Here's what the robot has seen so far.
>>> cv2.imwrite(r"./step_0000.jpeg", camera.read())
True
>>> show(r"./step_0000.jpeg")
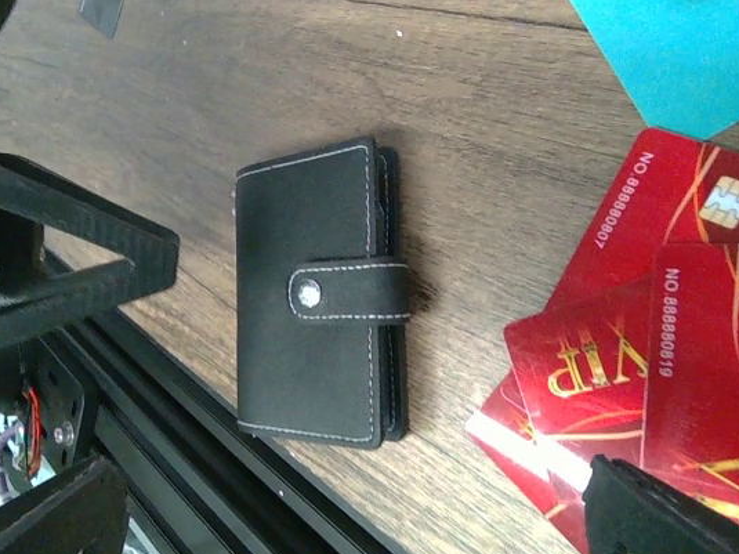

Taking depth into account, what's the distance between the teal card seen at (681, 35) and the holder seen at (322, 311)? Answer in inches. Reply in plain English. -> Around 5.1 inches, point to point.
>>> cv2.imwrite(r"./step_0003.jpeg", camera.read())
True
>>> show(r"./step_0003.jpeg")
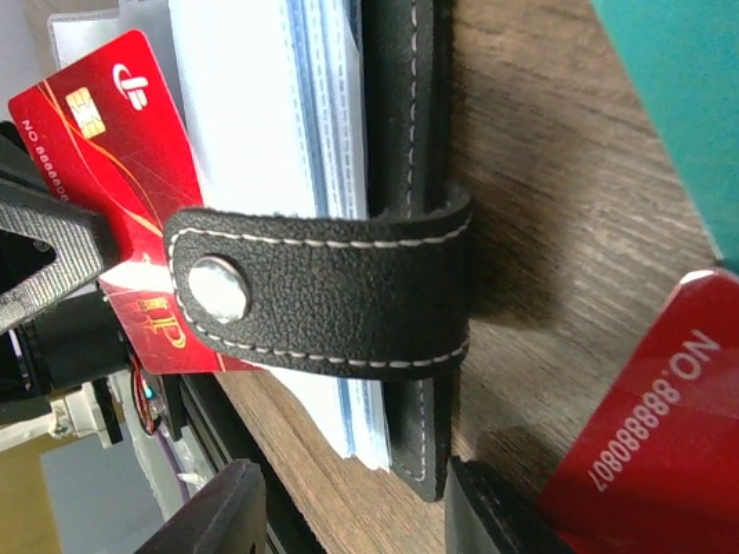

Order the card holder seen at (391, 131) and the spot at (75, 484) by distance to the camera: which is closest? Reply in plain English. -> The card holder seen at (391, 131) is the nearer one.
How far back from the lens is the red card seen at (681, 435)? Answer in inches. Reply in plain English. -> 2.3 inches or so.
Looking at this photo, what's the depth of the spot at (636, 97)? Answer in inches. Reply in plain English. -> Depth: 2.1 inches.
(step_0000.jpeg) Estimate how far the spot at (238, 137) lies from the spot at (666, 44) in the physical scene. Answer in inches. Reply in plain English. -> Estimated: 6.8 inches.
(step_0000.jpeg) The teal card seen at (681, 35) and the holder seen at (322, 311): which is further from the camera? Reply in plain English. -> The holder, by depth.
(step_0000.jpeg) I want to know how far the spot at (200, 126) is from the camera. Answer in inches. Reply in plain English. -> The spot at (200, 126) sits about 10.5 inches away.
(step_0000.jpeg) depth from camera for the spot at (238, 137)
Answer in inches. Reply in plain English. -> That's 9.8 inches.
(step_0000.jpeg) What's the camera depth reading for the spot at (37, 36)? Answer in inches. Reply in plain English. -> Somewhere near 15.3 inches.
